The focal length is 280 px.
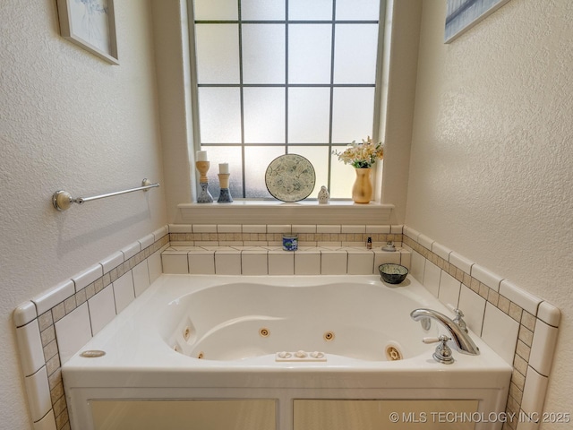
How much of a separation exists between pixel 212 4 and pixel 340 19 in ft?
2.53

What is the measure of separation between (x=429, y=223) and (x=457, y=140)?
1.39ft

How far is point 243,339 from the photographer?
1546mm

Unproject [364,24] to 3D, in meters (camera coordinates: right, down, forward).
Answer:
(0.47, -1.14, 1.67)

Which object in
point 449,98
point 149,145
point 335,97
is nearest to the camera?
point 449,98

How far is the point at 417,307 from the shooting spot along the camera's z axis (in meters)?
1.31

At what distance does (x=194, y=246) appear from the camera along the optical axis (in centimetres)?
169

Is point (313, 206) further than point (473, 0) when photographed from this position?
Yes

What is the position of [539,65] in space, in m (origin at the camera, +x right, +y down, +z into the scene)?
(0.69, -0.40, 0.76)

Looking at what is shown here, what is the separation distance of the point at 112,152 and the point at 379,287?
141 cm

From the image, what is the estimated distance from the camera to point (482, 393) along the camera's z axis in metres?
0.88

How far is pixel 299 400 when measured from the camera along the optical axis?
2.93 feet

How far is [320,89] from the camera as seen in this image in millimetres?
1748

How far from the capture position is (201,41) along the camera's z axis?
1708 mm

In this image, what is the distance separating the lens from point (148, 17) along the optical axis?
1446mm

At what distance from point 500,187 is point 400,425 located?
0.84 metres

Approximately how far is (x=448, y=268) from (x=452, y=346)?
34 cm

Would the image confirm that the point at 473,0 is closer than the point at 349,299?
Yes

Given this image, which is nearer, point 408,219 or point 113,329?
point 113,329

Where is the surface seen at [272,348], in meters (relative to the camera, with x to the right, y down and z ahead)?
(-0.08, 0.74, 1.55)

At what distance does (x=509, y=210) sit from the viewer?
2.82 ft

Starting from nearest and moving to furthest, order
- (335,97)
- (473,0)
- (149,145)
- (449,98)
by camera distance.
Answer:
(473,0)
(449,98)
(149,145)
(335,97)

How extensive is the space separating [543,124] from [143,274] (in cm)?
163
